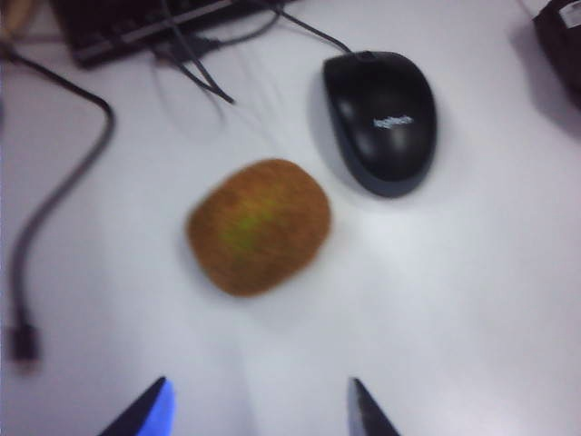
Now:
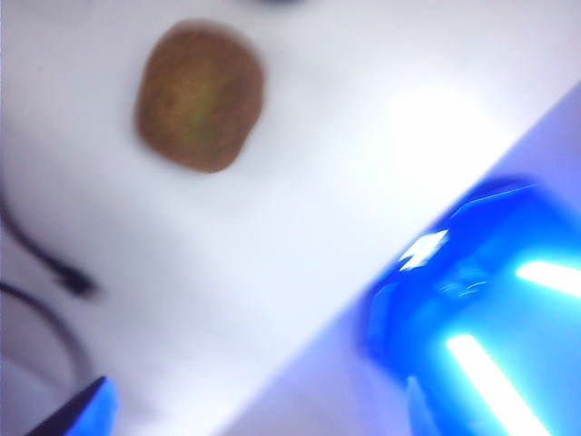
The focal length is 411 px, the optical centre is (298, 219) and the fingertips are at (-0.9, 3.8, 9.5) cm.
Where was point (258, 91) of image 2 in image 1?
[317, 239]
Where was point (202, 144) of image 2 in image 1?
[236, 249]
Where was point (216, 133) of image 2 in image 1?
[255, 247]
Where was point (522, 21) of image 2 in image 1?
out of view
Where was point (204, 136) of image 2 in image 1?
[243, 243]
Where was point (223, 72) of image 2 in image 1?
[291, 200]
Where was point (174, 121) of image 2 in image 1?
[224, 218]
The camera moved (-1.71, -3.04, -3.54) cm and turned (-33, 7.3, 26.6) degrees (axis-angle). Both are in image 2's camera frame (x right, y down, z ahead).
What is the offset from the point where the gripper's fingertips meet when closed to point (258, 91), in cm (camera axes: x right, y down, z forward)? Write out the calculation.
Same point in image 1: (317, 239)
Lens distortion: small
With the camera's turn undone = (317, 239) rotated by (33, -7.3, -26.6) degrees = (210, -10)
Parallax in y = -10 - 91 = -101 px
Pixels from centre = -10 - 219 = -229 px
Depth = (focal length × move down - pixels from centre × move ahead) / parallax = (411 × (-3.04) - (-229) × (-3.54)) / (-101) = (-1249.44 - 810.66) / (-101) = -2060.1 / (-101) = 20.4 cm
Right of the camera = (x - centre x) × depth / focal length = (258 - 298) × 20.4 / 411 = -2.0 cm
Down from the camera = (y - centre y) × depth / focal length = (91 - 219) × 20.4 / 411 = -6.4 cm
Offset = (right, down, depth) - fingertips = (-2.0, -6.4, 20.4) - (-0.9, 3.8, 9.5) = (-1.1, -10.2, 10.9) cm
Would the fingertips close on that exact spot? no
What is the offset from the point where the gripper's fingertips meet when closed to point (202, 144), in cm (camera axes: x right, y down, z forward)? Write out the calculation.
Same point in image 1: (236, 249)
Lens distortion: small
With the camera's turn undone = (236, 249) rotated by (33, -7.3, -26.6) degrees = (134, 44)
Parallax in y = 44 - 144 = -100 px
Pixels from centre = 44 - 219 = -175 px
Depth = (focal length × move down - pixels from centre × move ahead) / parallax = (411 × (-3.04) - (-175) × (-3.54)) / (-100) = (-1249.44 - 619.5) / (-100) = -1868.94 / (-100) = 18.7 cm
Right of the camera = (x - centre x) × depth / focal length = (202 - 298) × 18.7 / 411 = -4.4 cm
Down from the camera = (y - centre y) × depth / focal length = (144 - 219) × 18.7 / 411 = -3.4 cm
Offset = (right, down, depth) - fingertips = (-4.4, -3.4, 18.7) - (-0.9, 3.8, 9.5) = (-3.5, -7.2, 9.2) cm
Would the fingertips close on that exact spot? no
